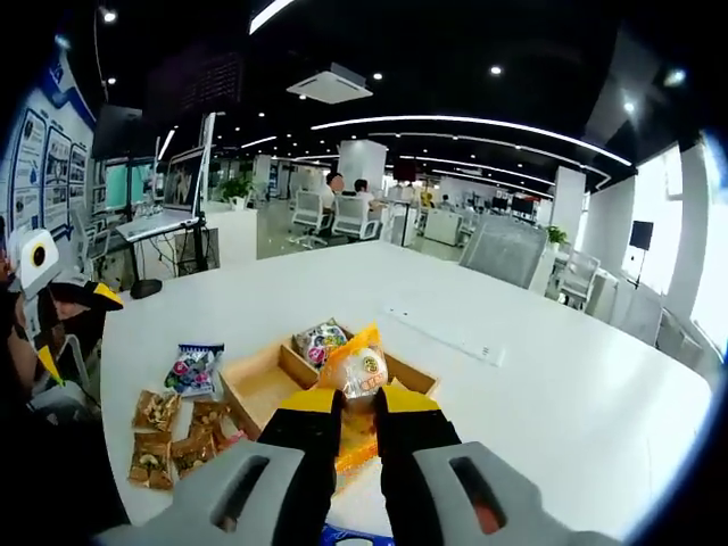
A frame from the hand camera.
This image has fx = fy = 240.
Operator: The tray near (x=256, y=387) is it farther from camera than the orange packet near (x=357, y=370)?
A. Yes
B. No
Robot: A
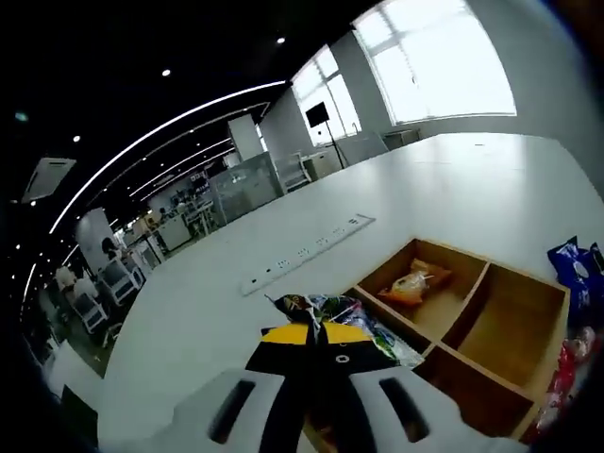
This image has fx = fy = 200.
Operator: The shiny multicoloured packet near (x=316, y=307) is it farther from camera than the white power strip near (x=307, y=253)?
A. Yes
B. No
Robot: B
